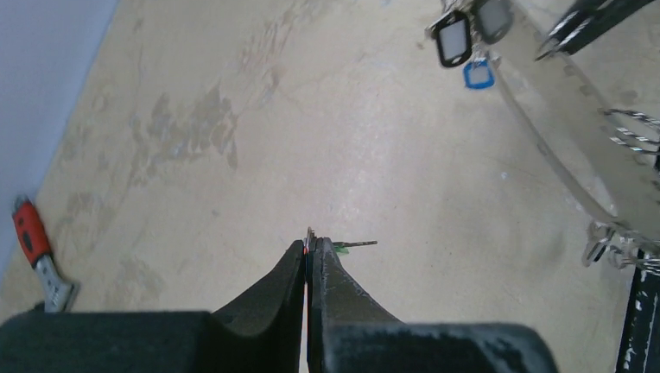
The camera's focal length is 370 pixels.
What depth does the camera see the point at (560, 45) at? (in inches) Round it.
5
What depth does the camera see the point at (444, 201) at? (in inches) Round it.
12
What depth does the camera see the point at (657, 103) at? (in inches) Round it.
11
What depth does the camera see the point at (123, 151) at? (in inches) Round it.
19
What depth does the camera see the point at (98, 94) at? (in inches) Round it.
22
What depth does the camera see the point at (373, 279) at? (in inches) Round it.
13
